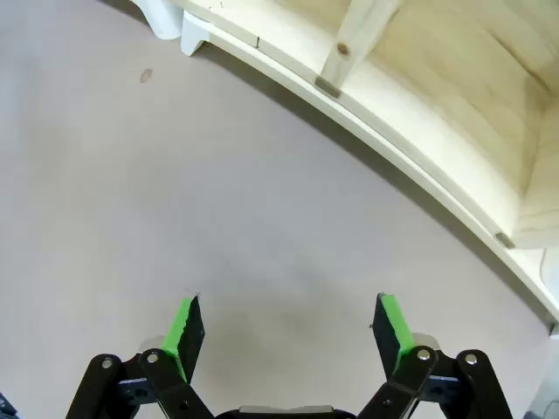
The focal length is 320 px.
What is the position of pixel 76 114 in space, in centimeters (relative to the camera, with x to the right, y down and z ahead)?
(-19.5, -9.7, 24.7)

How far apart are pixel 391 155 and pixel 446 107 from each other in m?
0.063

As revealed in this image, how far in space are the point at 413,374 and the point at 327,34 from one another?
0.733ft

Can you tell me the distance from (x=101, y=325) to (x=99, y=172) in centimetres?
13.1

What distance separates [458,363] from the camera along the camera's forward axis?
90 millimetres

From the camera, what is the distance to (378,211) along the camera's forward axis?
26.7cm

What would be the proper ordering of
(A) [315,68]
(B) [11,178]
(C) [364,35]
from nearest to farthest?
(C) [364,35] < (A) [315,68] < (B) [11,178]

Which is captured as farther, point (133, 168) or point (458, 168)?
point (133, 168)

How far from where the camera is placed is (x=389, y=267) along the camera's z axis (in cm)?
26.1

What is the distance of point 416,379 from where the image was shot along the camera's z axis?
0.084m

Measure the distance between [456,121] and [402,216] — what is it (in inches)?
3.83

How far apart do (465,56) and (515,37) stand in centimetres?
6.9

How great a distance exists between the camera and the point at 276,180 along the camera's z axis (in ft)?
0.854

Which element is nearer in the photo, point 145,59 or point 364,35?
point 364,35

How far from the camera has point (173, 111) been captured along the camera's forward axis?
0.849ft

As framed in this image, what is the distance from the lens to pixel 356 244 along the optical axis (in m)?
0.261

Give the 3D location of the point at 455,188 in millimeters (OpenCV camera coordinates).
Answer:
(133, -21, 214)

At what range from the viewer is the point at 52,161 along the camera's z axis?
0.238 metres

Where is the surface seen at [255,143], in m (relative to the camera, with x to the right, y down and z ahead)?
(-0.021, -0.062, 0.263)

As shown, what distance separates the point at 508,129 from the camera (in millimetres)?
224

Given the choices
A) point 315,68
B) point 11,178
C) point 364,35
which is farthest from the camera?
point 11,178

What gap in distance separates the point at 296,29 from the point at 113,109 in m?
0.177
